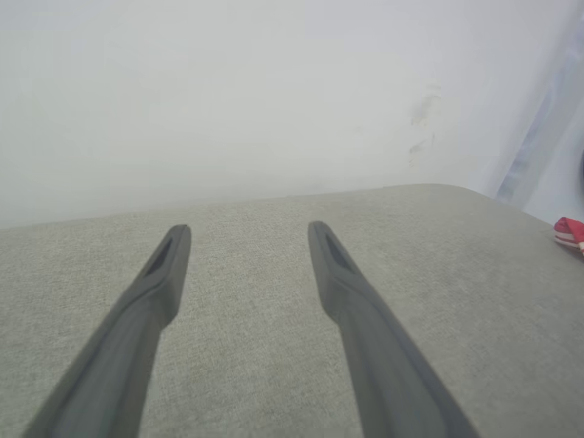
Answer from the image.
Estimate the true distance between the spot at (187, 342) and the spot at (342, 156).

22.1 inches

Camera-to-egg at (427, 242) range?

can't see any egg

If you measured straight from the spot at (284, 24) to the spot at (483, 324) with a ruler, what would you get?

19.6 inches

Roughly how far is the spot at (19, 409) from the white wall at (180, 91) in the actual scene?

17.2 inches

